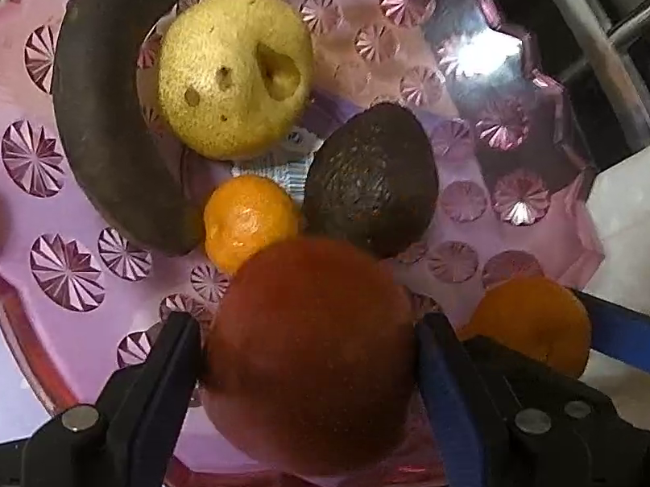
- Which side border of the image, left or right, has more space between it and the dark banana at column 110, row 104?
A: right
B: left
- A
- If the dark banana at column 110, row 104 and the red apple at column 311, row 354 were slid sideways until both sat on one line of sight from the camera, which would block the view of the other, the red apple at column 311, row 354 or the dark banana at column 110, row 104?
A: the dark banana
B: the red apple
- B
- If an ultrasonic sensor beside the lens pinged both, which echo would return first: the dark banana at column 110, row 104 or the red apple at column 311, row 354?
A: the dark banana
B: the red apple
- B
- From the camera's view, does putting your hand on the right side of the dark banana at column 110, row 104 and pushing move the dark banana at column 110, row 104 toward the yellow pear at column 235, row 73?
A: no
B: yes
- A
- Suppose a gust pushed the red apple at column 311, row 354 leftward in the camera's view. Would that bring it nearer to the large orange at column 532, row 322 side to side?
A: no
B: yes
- A
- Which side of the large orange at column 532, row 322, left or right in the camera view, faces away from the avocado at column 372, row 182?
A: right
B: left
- A
